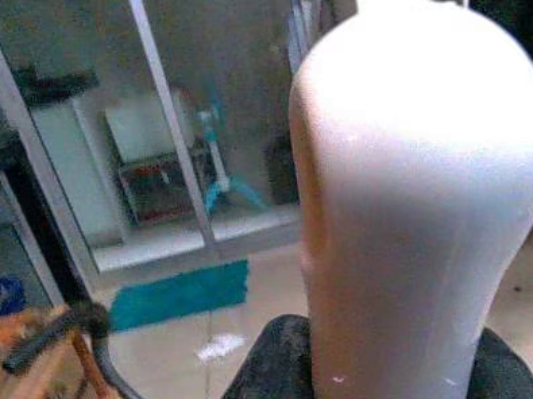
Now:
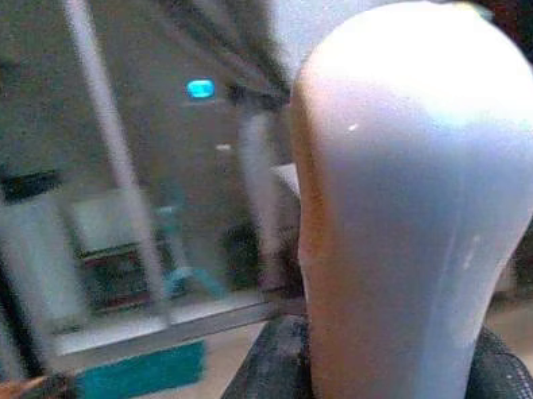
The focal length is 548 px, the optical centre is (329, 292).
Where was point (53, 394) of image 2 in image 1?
[79, 323]
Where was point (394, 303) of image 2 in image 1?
moved
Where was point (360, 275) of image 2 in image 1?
moved
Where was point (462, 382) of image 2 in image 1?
on the gripper
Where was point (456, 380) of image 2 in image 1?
on the gripper
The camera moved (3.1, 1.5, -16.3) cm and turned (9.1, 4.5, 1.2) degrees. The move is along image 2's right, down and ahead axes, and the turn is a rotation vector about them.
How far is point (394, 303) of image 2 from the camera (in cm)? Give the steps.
Same point in image 1: it moved, so can't triangulate
Depth ~ 5.8 cm
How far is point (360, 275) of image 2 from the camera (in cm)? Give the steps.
Same point in image 1: it moved, so can't triangulate
Depth ~ 5.8 cm
